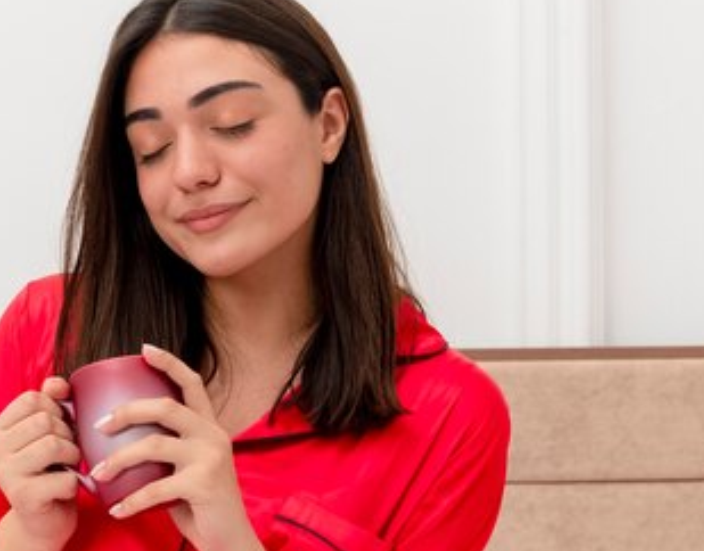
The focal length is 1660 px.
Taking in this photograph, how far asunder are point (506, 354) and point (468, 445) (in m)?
1.04

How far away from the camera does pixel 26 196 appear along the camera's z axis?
101 inches

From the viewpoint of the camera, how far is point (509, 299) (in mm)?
2625

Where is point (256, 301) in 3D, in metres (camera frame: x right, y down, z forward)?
(-0.09, 0.02, 1.52)

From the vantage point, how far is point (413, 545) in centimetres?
143

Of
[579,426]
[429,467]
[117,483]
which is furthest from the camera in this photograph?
[579,426]

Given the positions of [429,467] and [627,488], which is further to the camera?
[627,488]

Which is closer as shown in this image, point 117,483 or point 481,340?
point 117,483

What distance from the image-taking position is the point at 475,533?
1465 millimetres

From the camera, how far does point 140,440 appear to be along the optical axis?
118 centimetres

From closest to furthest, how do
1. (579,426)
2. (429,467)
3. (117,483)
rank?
(117,483) < (429,467) < (579,426)

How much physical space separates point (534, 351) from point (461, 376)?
3.35 feet

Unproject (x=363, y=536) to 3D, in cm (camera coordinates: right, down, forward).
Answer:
(1, 22, 139)

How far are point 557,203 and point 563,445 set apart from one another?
39cm

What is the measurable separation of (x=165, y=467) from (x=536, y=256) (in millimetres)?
1485

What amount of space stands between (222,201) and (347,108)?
0.18 meters

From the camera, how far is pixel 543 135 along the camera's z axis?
262cm

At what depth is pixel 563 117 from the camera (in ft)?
8.61

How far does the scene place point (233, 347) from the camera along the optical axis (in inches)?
60.0

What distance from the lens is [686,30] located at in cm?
271

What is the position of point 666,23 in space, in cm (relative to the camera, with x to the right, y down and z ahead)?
(49, -40, 270)

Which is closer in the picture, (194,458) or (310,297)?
(194,458)

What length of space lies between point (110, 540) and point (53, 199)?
4.23 feet
